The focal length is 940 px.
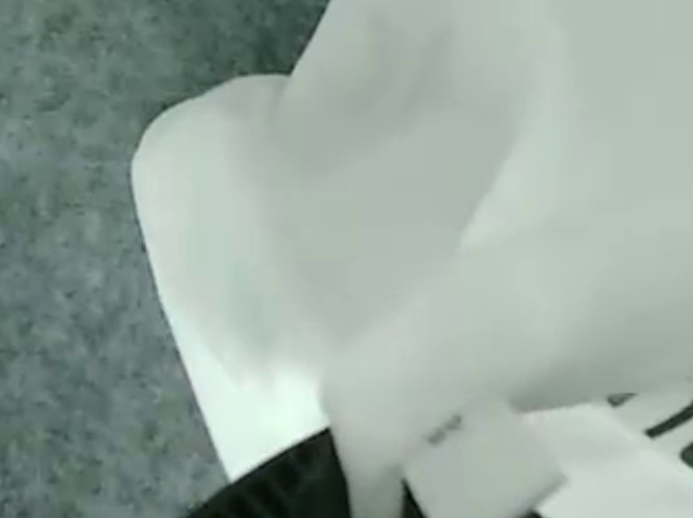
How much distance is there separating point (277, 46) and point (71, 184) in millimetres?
47

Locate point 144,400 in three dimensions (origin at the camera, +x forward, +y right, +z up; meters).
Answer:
(0.183, -0.038, -0.027)

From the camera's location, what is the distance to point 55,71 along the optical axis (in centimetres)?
17.3

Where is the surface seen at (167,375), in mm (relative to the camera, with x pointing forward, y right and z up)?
(180, -34, -22)

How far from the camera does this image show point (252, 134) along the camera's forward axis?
6.12 inches

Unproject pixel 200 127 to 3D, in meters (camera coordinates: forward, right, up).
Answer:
(0.160, -0.024, 0.022)

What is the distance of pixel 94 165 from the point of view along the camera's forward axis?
0.573 feet

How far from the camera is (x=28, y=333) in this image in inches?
7.32

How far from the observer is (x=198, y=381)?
168mm

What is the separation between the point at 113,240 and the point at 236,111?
0.122 feet

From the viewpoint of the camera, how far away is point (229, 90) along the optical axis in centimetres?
16.3

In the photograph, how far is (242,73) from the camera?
164mm

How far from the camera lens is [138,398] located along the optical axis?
183 millimetres

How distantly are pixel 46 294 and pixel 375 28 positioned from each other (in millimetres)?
82

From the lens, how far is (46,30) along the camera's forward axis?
17.2 centimetres
